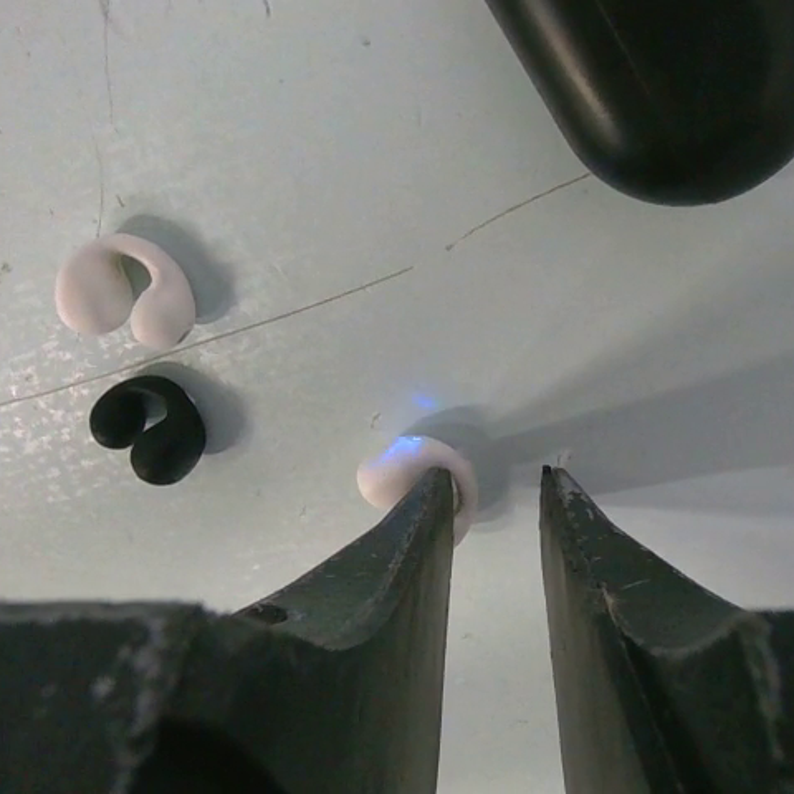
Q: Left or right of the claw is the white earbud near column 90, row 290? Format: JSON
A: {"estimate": "left"}
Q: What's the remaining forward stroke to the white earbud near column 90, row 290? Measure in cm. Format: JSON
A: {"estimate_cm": 2.9}
